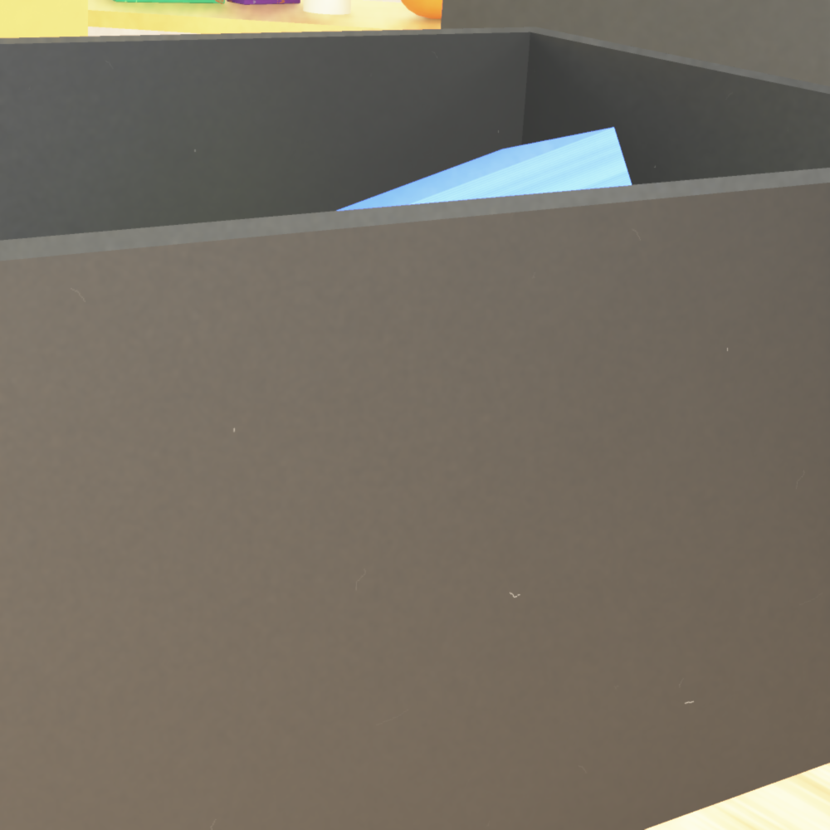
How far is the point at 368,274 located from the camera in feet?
0.85

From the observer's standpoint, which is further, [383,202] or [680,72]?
[680,72]

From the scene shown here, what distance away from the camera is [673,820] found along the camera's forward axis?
33.7 centimetres

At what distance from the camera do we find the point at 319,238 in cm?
25.1

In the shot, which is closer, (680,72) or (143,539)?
(143,539)

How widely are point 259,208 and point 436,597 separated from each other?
0.21 meters

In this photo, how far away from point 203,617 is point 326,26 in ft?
4.76

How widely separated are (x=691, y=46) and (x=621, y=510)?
1.522ft

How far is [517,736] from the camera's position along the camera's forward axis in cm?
30.5

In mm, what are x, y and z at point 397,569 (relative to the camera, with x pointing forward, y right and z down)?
(278, -3, 24)

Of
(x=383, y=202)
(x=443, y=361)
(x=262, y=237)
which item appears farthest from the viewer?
(x=383, y=202)

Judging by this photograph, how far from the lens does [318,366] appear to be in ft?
0.84

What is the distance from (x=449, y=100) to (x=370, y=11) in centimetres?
133.9

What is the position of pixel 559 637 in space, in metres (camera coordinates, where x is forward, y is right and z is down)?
(0.304, 0.024, 0.038)

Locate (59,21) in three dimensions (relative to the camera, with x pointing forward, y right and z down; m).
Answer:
(0.975, -0.194, -0.215)

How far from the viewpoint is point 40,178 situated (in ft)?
1.41

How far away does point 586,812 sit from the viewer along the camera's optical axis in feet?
1.05

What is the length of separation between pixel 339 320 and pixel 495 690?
0.250 ft

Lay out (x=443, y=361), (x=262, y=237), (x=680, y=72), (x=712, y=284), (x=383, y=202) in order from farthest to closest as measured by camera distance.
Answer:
(x=680, y=72) → (x=383, y=202) → (x=712, y=284) → (x=443, y=361) → (x=262, y=237)

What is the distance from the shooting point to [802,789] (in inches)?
13.79

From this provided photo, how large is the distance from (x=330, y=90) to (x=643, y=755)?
21.6cm

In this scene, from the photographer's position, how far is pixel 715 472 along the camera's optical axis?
314mm
